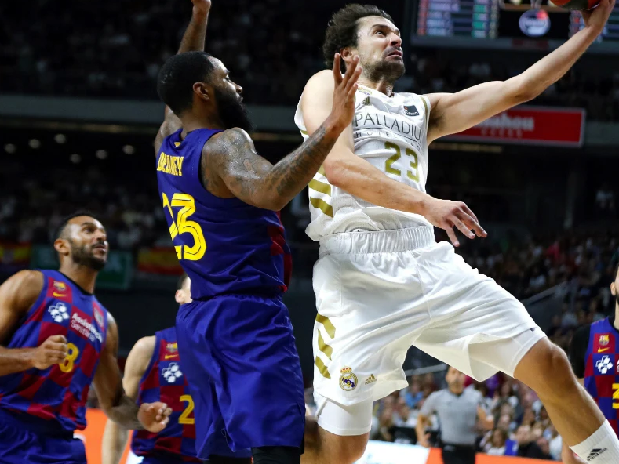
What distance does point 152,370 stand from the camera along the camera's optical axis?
6.07m

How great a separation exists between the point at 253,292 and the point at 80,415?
79.2 inches

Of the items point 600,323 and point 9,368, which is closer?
point 9,368

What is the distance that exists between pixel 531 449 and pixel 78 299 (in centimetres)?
681

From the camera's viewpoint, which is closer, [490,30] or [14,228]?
[490,30]

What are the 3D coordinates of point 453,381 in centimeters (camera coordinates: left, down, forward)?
(-129, 135, 900)

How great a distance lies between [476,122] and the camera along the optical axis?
4658 millimetres

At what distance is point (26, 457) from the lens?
4.81m

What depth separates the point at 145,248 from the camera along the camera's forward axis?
21138mm

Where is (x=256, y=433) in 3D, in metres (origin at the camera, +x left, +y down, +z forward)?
(0.18, 0.68, 3.38)

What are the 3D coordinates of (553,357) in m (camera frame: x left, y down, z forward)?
(-0.99, 0.51, 4.04)

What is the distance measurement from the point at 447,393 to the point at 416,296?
17.4 ft

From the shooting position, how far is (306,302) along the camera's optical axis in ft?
62.3

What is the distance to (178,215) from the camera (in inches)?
144

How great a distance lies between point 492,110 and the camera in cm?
453

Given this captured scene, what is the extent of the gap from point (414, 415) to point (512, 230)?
326 inches

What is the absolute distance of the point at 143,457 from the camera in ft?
19.1

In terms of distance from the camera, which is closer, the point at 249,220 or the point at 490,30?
the point at 249,220

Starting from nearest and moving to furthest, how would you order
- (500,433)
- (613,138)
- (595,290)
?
(500,433) → (595,290) → (613,138)

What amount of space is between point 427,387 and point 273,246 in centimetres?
973

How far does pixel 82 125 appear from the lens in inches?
849

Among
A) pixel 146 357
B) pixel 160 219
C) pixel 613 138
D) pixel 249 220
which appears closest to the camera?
pixel 249 220

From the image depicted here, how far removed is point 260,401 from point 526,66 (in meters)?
18.0
